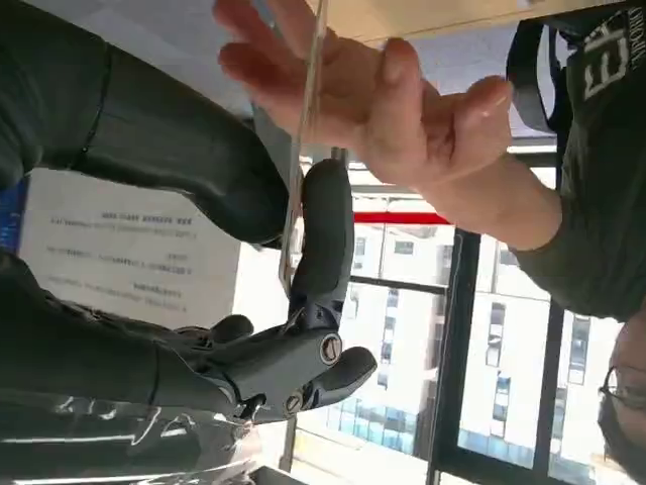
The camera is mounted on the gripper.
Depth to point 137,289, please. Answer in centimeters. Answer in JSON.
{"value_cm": 375.2}
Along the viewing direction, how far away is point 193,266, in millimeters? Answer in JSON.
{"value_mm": 3475}
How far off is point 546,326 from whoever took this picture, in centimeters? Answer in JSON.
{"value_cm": 321.0}
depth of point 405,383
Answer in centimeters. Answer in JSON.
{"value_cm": 368.3}
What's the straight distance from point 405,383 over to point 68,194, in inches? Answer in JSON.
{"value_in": 150.8}
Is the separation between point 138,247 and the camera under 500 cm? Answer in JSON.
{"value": true}
